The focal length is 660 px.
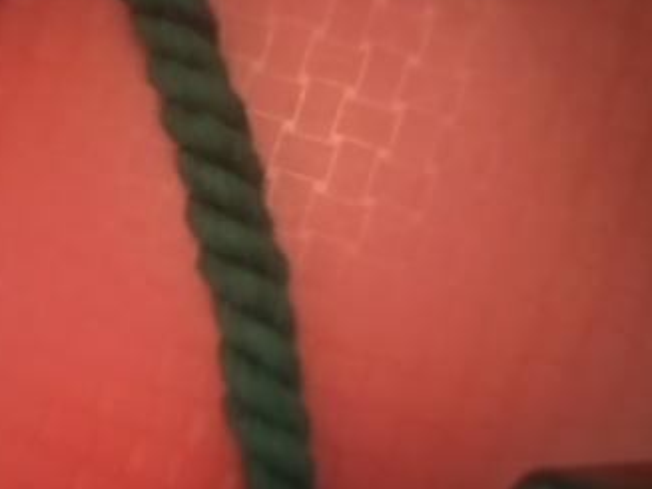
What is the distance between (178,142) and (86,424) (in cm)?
5.1

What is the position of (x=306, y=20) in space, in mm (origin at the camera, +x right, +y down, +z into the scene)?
(-3, -39, 121)

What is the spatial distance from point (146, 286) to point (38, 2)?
5.6 centimetres

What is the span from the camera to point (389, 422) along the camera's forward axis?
11.2 cm

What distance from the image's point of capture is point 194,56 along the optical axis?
0.371 ft

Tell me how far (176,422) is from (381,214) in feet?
0.166

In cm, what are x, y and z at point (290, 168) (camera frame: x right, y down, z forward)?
(-0.6, -1.3, 11.7)

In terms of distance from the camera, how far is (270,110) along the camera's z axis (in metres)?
0.119

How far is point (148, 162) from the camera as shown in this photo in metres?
0.116

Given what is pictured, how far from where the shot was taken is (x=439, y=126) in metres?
0.120

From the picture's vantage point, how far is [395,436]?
11.2cm

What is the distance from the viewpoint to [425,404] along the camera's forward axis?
113mm

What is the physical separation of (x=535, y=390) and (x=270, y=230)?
0.053 m

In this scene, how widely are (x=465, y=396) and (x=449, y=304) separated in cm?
1.6

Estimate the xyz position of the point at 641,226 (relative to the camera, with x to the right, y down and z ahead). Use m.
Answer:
(0.054, -0.003, 0.120)

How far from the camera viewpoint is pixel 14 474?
107 mm

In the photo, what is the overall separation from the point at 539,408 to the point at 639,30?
0.068 metres

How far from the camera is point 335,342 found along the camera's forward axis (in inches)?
4.47
